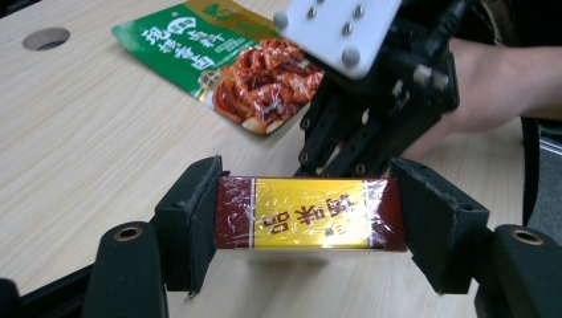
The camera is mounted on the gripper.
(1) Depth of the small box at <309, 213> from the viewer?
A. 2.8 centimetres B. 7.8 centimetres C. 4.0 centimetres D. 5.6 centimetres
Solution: B. 7.8 centimetres
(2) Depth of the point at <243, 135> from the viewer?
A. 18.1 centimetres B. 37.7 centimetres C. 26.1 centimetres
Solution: C. 26.1 centimetres
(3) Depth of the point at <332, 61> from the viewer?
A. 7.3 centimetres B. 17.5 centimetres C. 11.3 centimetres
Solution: C. 11.3 centimetres
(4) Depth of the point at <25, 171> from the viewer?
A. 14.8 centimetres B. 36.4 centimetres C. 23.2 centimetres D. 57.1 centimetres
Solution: C. 23.2 centimetres
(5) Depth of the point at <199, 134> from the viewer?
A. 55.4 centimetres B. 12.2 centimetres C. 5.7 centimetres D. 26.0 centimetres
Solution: D. 26.0 centimetres
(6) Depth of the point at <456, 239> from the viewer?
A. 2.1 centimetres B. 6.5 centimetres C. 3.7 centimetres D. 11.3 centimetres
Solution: B. 6.5 centimetres
